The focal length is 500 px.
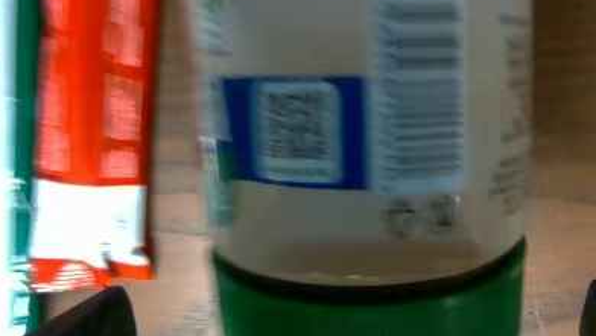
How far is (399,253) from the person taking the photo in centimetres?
7.5

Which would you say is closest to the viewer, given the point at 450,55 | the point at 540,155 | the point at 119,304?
the point at 450,55

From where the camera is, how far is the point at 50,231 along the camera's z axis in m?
0.145

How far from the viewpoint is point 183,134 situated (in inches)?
5.73

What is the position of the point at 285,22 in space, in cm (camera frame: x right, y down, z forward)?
(-0.2, -2.1, 7.1)

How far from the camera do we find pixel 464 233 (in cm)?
7.5

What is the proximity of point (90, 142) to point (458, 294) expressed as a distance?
105 mm

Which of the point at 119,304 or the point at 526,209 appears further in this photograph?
the point at 526,209

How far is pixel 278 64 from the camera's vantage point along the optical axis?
0.072 metres

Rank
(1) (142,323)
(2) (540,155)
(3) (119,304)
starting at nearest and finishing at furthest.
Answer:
1. (3) (119,304)
2. (2) (540,155)
3. (1) (142,323)

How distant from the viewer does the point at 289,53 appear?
0.235 feet

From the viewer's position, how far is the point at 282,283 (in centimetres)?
8.1

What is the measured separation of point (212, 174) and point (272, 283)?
0.021 m

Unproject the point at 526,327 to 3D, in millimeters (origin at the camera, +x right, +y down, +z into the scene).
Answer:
(68, 48, 142)

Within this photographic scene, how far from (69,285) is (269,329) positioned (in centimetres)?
9.2

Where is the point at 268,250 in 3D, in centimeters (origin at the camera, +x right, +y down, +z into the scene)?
(-0.4, 1.3, 8.0)

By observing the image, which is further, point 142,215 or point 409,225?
point 142,215

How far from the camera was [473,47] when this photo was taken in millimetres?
71

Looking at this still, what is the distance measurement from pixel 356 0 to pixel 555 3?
3.28 inches

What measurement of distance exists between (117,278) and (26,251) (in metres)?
0.025

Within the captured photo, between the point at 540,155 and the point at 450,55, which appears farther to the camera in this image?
the point at 540,155

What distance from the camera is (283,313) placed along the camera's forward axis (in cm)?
8.1

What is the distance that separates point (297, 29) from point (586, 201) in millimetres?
106
